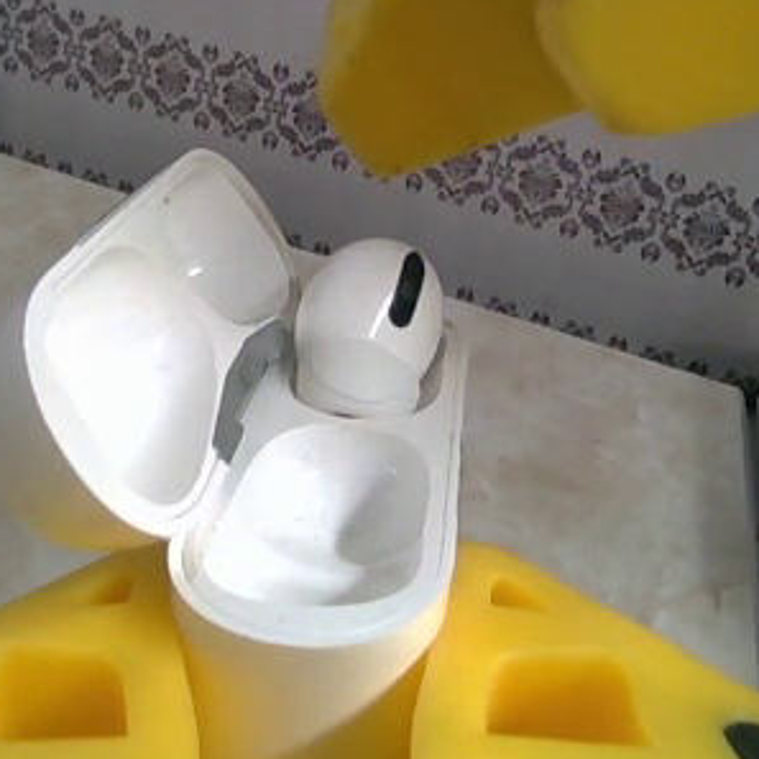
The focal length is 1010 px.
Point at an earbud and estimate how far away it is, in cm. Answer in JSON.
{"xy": [369, 330], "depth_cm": 9.8}
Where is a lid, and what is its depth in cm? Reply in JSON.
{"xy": [95, 382], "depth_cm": 7.6}
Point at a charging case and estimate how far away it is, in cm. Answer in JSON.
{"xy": [136, 415], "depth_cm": 7.8}
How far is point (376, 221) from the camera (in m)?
0.79
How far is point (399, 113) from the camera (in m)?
0.14
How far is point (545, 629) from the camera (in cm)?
7.4
